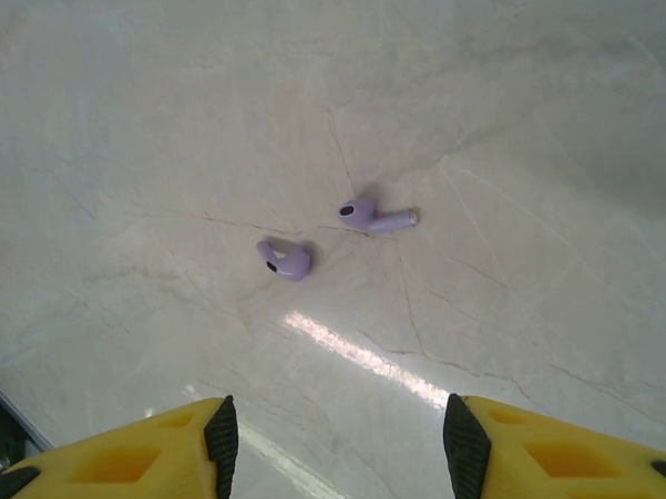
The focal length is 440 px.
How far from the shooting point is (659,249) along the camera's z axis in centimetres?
13.9

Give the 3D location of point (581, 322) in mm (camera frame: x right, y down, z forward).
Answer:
(88, 26, 153)

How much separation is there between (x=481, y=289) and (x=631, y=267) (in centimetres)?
5.0

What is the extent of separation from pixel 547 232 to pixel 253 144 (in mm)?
141

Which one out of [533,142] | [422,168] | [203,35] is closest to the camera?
[533,142]

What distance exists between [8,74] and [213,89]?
22.0 centimetres

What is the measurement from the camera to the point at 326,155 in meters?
0.198

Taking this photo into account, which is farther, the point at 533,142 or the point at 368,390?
the point at 368,390

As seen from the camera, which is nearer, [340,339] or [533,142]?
[533,142]

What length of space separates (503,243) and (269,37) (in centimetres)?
14.3

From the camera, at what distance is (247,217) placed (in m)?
0.227

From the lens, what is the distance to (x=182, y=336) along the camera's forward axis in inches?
10.41

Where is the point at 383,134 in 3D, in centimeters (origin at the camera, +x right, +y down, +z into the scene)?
(2.1, -4.8, 18.3)

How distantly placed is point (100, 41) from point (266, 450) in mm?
268

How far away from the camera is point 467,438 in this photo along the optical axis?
0.253ft

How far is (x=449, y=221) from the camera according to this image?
174 mm

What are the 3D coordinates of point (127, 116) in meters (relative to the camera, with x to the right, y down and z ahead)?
(-0.126, -0.082, 0.267)

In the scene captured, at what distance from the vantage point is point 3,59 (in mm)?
335

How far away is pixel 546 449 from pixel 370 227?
127mm

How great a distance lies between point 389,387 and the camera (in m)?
0.195

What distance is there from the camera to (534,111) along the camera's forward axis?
0.504 ft

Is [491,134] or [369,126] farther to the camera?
[369,126]

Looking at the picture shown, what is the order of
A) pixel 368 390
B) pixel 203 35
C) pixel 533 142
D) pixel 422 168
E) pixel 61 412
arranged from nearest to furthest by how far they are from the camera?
pixel 533 142 < pixel 422 168 < pixel 368 390 < pixel 203 35 < pixel 61 412
